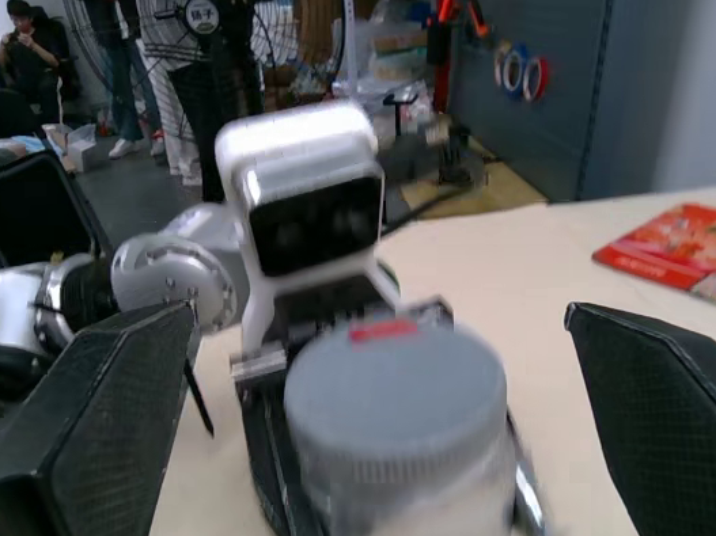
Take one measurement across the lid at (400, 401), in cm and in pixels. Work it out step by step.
Physical span ≈ 4.3 cm
Endpoints: (285, 408), (505, 395)
Span in the image = √((505 − 285)² + (408 − 395)²) = 220 px
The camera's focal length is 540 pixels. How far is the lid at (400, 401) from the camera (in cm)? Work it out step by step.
Depth = focal length × physical span / span in the image = 540 × 4.3 / 220 = 10.6 cm
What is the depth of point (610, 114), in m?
0.983
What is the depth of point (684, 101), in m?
1.003
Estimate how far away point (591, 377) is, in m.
0.094
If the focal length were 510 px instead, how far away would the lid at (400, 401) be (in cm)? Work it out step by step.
Depth = focal length × physical span / span in the image = 510 × 4.3 / 220 = 10.0 cm
